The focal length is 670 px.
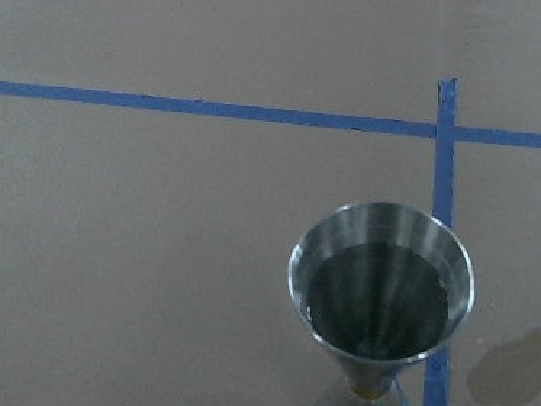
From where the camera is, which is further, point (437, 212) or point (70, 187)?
point (70, 187)

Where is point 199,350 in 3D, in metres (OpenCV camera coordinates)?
(-0.030, 0.062, 0.289)

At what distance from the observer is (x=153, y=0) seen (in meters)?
0.431

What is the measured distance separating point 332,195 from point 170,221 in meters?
0.079

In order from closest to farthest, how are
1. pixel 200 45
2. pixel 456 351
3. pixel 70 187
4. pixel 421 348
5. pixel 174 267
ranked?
pixel 421 348, pixel 456 351, pixel 174 267, pixel 70 187, pixel 200 45

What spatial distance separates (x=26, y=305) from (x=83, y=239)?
0.038 meters

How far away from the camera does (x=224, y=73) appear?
388mm

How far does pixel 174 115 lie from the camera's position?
371 mm

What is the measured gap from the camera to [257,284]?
305 mm

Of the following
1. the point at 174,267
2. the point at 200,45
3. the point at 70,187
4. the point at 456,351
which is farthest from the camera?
the point at 200,45

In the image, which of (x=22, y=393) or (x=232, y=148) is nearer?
(x=22, y=393)

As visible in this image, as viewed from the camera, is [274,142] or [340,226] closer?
[340,226]

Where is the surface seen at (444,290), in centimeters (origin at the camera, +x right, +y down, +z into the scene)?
(4.7, 2.4, 18.0)

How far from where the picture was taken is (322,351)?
283mm

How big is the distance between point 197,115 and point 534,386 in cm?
21.7

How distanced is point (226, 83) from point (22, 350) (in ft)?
0.573

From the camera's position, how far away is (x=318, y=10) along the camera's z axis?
41.6 cm

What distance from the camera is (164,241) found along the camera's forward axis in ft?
1.059

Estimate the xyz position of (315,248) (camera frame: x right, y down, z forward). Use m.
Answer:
(0.012, 0.013, 0.185)

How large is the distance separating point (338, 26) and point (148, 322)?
21.3 centimetres

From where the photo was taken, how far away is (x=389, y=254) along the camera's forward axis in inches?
7.45

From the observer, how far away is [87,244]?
326mm

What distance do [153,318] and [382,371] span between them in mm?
149
